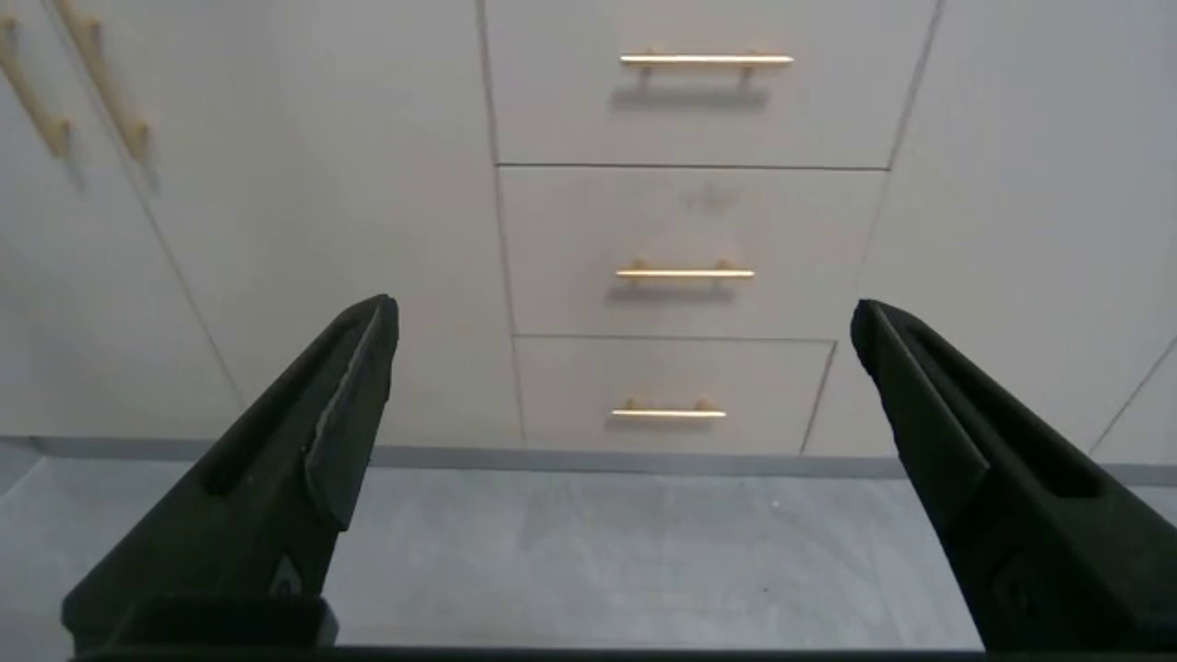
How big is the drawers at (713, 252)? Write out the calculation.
Actual size: about 38.2 cm
Opposite edges: (510, 248), (859, 256)
Size in pixels = sqrt((859 - 510)^2 + (256 - 248)^2) = 349 px
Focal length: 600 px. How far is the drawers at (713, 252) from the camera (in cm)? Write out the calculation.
Depth = focal length * actual size / size in pixels = 600 * 38.2 / 349 = 65.7 cm
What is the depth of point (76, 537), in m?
0.895
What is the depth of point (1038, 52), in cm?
52.6
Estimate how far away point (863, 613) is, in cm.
77.5
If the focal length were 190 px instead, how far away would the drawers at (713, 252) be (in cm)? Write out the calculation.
Depth = focal length * actual size / size in pixels = 190 * 38.2 / 349 = 20.8 cm
